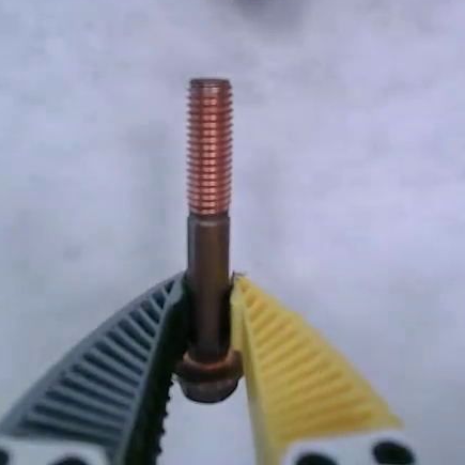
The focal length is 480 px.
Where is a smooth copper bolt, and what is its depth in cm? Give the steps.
Position in the image: (208, 371)
Edges: (208, 79), (208, 402)
Span in pixels = 402 - 79 = 323 px
Real span: about 8.3 cm
Depth = focal length * real span / span in pixels = 480 * 8.3 / 323 = 12.3 cm
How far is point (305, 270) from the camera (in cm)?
17.6
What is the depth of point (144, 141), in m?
0.16
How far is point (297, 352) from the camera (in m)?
0.11
